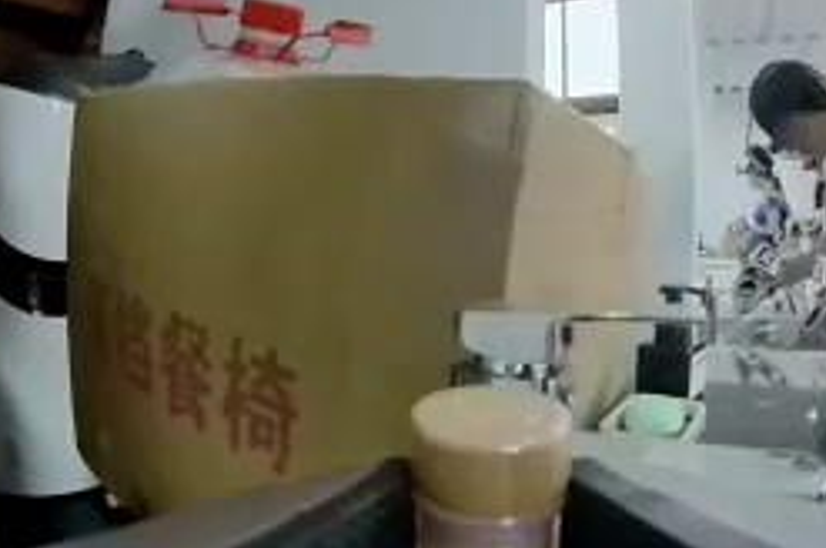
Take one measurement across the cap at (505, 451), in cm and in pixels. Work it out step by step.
Physical span ≈ 3.1 cm
Endpoints: (409, 451), (570, 451)
Span in pixels = 570 − 409 = 161 px
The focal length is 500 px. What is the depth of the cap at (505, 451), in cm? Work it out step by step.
Distance from the camera = focal length × physical span / span in pixels = 500 × 3.1 / 161 = 9.6 cm
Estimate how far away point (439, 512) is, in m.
0.094
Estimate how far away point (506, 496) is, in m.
0.090
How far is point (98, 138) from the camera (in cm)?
42.6
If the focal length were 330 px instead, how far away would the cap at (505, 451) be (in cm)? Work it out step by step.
Distance from the camera = focal length × physical span / span in pixels = 330 × 3.1 / 161 = 6.4 cm
